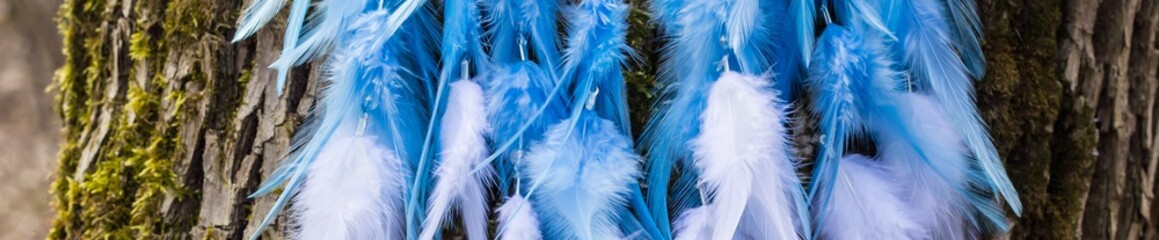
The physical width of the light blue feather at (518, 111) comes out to 47 millimetres.
